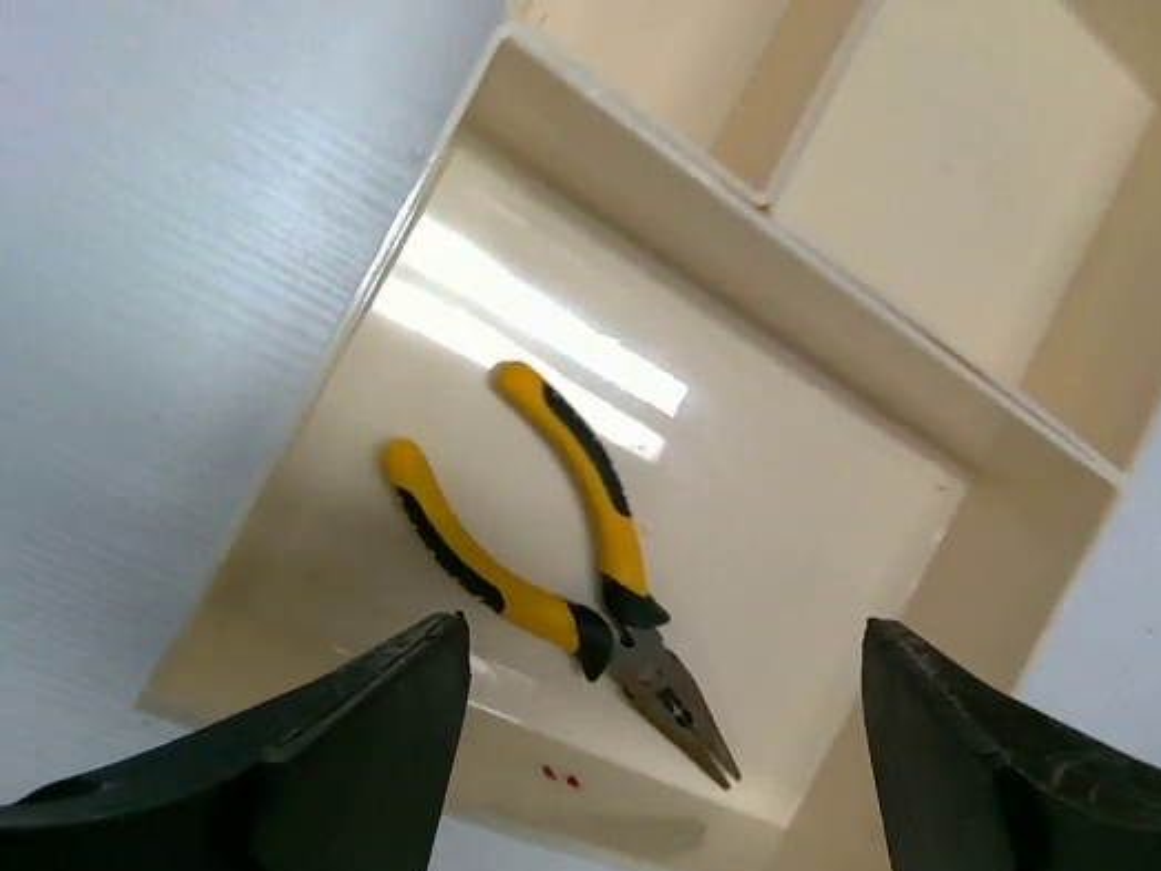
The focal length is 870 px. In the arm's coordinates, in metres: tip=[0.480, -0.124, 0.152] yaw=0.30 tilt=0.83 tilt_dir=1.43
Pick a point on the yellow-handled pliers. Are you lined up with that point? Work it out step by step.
Yellow-handled pliers: at (539, 610)
Going straight down, the gripper lands at: (496, 534)
Error right in the image ≈ 0.010 m
Error up in the image ≈ -0.022 m
Image right, in the arm's axes = (cos(yaw), sin(yaw)) = (cos(0.30), sin(0.30)) = (0.955, 0.296)
Image up, in the arm's axes = (-sin(yaw), cos(yaw)) = (-0.296, 0.955)
Move = error right · image right + error up · image up = 0.010 · (0.955, 0.296) + (-0.022) · (-0.296, 0.955) = (0.016, -0.018) m
New position = tip + move = (0.480, -0.124) + (0.016, -0.018) = (0.496, -0.142) m
Distance to move = √(0.016² + (-0.018)²) = 0.024 m
Lined up (within 0.02 m)? 0.024 ≥ 0.02, so no
